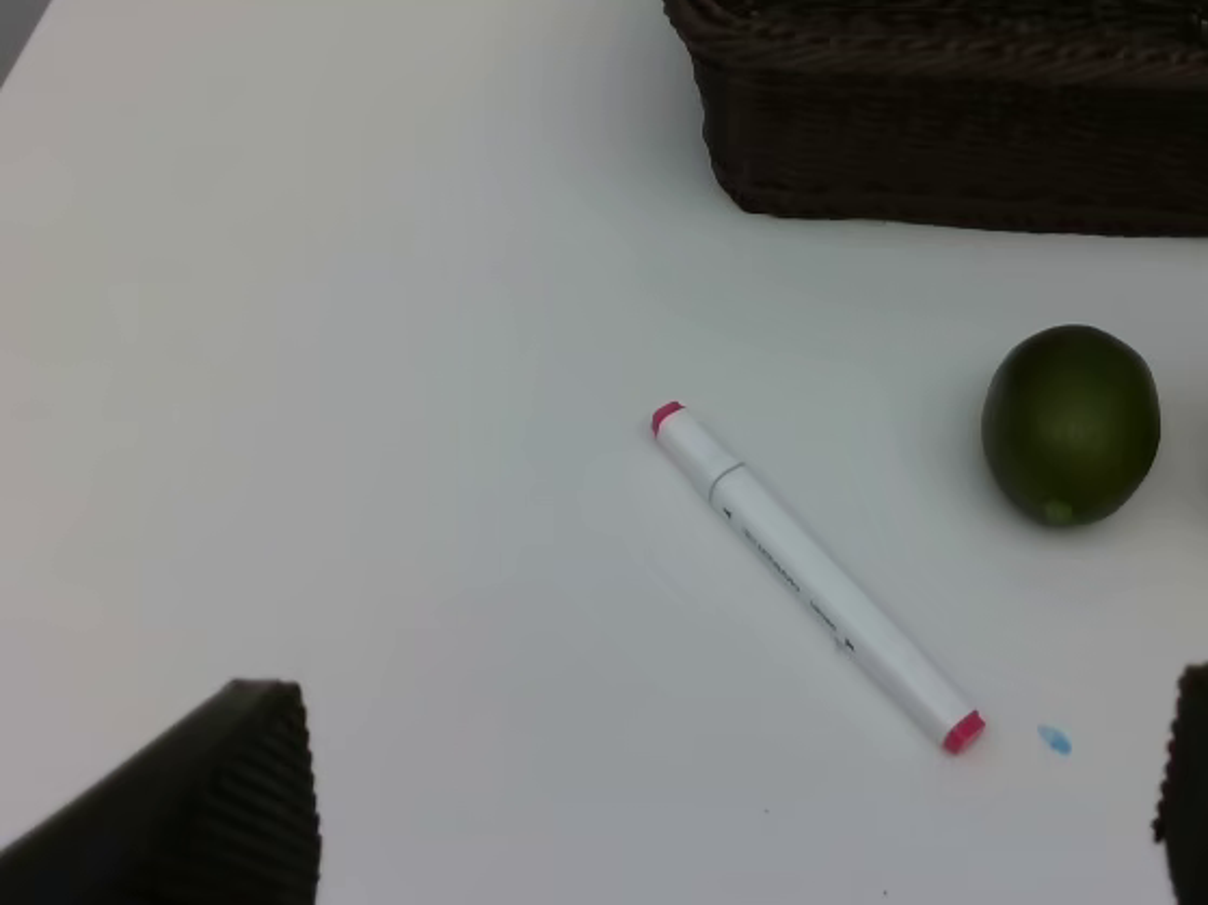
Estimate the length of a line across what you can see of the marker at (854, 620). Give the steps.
Actual size ≈ 15.8 cm
Edges: (657, 412), (969, 743)
Size in pixels = √((969 - 657)² + (743 - 412)²) = 455 px
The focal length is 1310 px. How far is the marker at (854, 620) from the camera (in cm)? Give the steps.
Depth = focal length × actual size / size in pixels = 1310 × 15.8 / 455 = 45.5 cm
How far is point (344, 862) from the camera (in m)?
0.38
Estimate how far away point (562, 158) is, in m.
0.58
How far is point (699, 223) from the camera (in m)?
0.56
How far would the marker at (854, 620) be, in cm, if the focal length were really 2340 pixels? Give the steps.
Depth = focal length × actual size / size in pixels = 2340 × 15.8 / 455 = 81.3 cm
